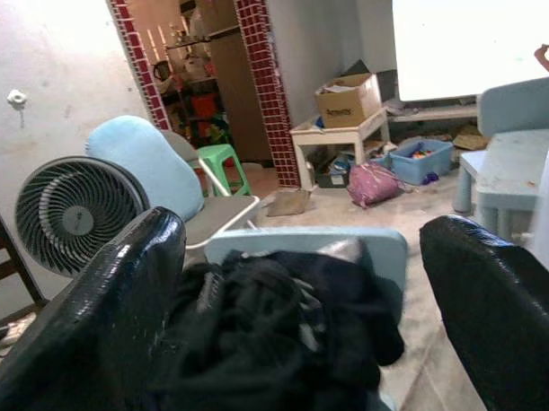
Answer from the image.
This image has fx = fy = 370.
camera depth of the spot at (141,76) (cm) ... 154.9
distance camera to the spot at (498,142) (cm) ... 127.9
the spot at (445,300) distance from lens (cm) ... 9.2
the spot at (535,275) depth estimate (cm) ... 6.8
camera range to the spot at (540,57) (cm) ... 144.3
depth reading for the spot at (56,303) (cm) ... 6.1
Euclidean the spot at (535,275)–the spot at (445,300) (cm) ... 2.8
